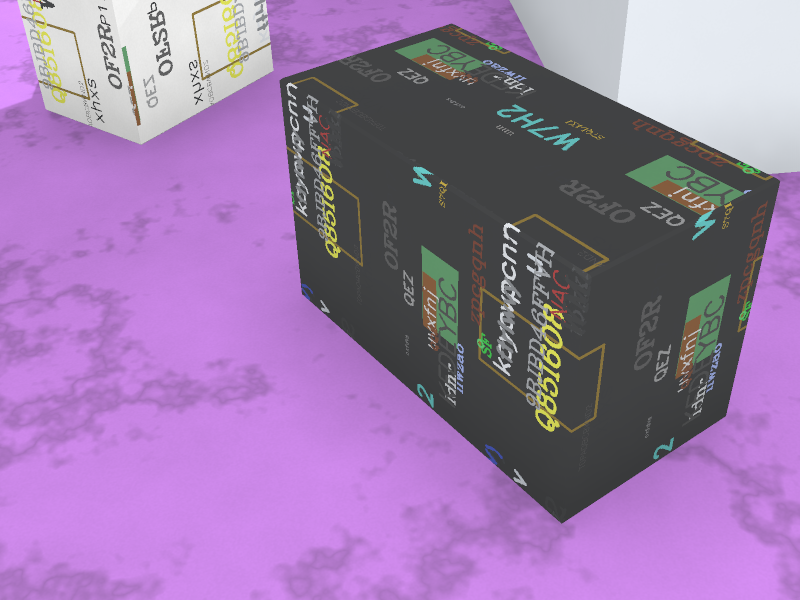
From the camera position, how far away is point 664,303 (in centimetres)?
23.8

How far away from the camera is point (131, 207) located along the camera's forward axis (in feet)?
1.277

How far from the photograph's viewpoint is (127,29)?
0.401m

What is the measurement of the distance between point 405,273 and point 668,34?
0.149 m

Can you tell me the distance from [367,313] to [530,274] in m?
0.086

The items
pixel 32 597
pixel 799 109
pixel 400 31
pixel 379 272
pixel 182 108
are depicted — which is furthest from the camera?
pixel 400 31

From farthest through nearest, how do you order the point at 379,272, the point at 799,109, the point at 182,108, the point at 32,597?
the point at 182,108 > the point at 799,109 > the point at 379,272 > the point at 32,597

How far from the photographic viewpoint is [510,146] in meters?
0.258

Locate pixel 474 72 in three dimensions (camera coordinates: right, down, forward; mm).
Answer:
(21, -65, 293)

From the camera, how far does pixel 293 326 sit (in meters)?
0.329

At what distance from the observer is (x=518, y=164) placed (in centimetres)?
25.1

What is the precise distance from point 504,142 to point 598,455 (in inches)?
3.24

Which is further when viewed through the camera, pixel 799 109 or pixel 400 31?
pixel 400 31

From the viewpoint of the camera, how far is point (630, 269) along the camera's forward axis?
0.222 meters

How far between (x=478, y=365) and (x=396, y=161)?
2.22 inches

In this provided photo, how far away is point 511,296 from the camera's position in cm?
23.9

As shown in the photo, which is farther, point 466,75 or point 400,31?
point 400,31

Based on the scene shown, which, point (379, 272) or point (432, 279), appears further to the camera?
point (379, 272)

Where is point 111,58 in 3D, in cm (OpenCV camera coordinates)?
(-11.5, -9.7, 40.8)

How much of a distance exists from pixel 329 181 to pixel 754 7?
170 millimetres

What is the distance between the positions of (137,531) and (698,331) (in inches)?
5.97

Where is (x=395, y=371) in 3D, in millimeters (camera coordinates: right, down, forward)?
(-1, 21, 306)

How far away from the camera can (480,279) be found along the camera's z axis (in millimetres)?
248
